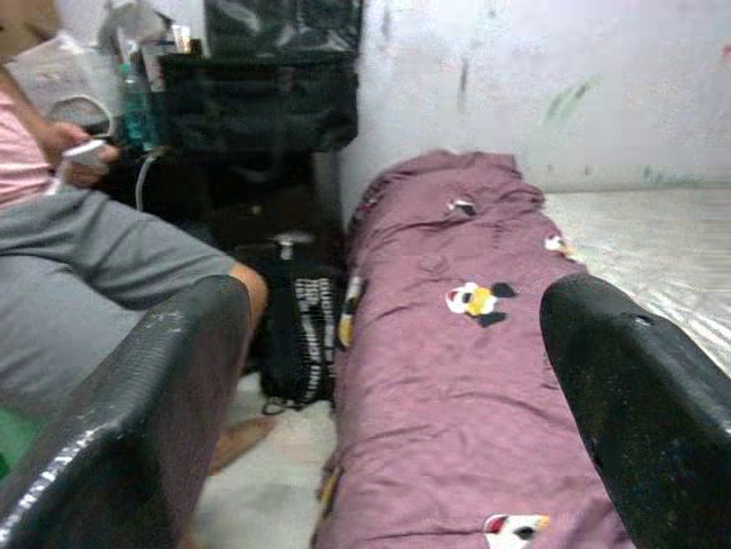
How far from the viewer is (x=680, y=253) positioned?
1001 millimetres

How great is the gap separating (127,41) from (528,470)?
129.2cm

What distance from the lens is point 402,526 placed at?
462 millimetres

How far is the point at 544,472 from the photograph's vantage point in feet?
1.663

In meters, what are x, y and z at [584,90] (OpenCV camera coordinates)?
(0.615, -0.522, 1.321)

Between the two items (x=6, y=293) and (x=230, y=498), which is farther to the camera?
(x=230, y=498)

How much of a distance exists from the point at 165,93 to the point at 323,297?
60.1 cm

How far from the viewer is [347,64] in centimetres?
103.7

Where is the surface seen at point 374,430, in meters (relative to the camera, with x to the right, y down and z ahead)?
(0.006, 0.202, 0.599)

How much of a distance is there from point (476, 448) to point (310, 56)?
2.748 feet

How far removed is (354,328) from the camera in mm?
893

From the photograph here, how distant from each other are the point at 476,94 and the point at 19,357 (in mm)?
1241

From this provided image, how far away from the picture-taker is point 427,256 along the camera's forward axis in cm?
100.6

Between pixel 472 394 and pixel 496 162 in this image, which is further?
pixel 496 162

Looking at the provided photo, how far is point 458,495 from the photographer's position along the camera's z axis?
0.487 m

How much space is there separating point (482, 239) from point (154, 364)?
1.051 metres

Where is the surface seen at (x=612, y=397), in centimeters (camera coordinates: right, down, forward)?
(3.9, 2.0, 7.4)

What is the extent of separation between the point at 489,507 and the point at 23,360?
556 mm

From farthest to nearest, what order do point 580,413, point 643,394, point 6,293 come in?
point 6,293
point 580,413
point 643,394

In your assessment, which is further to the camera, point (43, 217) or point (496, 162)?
point (496, 162)

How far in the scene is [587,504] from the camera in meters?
0.401

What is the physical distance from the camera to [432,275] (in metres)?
0.945

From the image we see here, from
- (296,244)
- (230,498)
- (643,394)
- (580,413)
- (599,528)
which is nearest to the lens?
(643,394)
